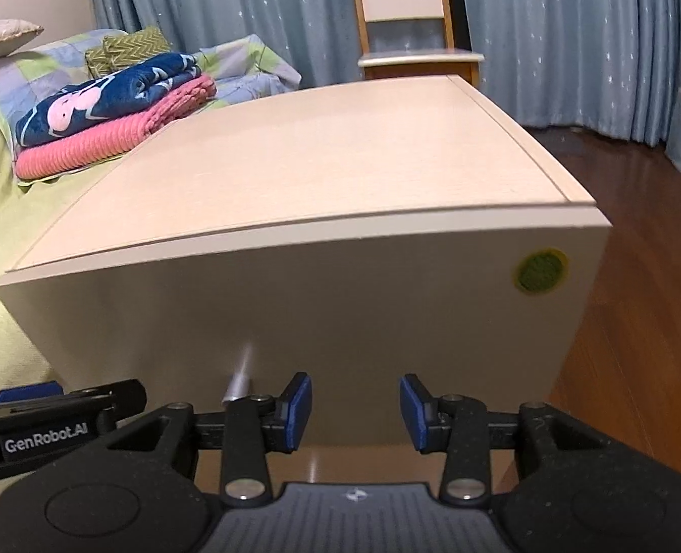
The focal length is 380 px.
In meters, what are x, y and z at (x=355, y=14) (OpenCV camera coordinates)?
(0.047, -1.056, 1.247)

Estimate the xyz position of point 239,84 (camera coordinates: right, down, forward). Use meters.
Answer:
(-0.359, -0.669, 1.159)

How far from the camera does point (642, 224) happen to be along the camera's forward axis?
0.885 m

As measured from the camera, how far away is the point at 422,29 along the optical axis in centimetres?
128.9

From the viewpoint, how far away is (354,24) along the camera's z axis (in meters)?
1.297

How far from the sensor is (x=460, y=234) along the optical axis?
0.486 feet

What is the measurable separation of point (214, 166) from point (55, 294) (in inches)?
5.59

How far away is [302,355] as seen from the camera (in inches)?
8.04

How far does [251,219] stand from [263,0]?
1611 millimetres

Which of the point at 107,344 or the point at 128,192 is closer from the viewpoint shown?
the point at 107,344

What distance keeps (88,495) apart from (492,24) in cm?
176.5

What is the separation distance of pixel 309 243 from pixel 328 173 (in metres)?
0.061

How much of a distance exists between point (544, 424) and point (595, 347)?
0.720 m

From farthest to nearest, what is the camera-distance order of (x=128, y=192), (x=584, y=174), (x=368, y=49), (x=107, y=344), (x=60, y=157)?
(x=368, y=49)
(x=584, y=174)
(x=60, y=157)
(x=128, y=192)
(x=107, y=344)

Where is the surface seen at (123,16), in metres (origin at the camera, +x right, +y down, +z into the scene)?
(-1.028, -1.220, 1.226)

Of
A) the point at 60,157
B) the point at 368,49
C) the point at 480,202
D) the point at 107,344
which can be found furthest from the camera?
the point at 368,49

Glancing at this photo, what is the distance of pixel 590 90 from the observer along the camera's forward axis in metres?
1.286

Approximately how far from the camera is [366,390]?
222 millimetres

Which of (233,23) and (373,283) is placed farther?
(233,23)

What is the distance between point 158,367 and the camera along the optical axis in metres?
0.227

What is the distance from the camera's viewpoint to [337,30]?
1320 millimetres

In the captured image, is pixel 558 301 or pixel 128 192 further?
pixel 128 192
